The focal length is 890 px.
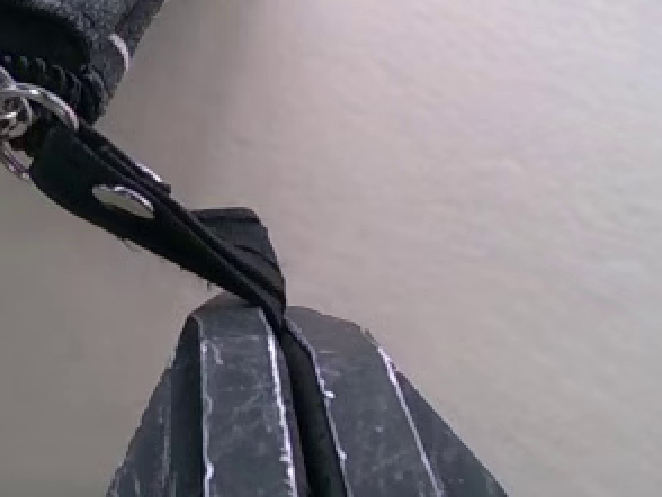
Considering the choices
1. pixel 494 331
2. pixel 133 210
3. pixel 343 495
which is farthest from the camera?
pixel 494 331

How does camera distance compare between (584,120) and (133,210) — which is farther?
(584,120)

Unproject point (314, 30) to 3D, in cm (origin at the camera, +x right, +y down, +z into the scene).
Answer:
(-0.3, -4.2, 17.3)

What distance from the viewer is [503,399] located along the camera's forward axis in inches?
5.12

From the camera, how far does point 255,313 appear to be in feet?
0.282

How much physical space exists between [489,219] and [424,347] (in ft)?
0.092

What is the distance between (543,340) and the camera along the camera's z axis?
137mm

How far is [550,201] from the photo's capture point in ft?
0.505

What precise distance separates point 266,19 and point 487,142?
0.160 ft

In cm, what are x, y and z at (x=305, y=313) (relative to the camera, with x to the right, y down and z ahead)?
(-0.3, 0.6, 8.9)

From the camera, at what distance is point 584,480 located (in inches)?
4.92

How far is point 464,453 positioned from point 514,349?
6.6cm

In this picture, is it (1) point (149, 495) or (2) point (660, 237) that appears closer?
(1) point (149, 495)

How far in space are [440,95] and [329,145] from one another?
0.024 metres

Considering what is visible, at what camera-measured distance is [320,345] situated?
0.080 metres

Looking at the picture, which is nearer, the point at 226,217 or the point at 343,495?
the point at 343,495

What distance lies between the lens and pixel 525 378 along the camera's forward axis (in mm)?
133

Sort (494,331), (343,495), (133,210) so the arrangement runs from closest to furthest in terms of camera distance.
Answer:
(343,495), (133,210), (494,331)

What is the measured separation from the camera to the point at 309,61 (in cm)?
16.8

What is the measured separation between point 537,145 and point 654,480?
0.061 m

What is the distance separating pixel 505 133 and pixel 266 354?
0.321 ft

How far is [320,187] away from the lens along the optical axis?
0.494 ft

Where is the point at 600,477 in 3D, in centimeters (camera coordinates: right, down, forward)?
(3.5, 3.1, 12.6)
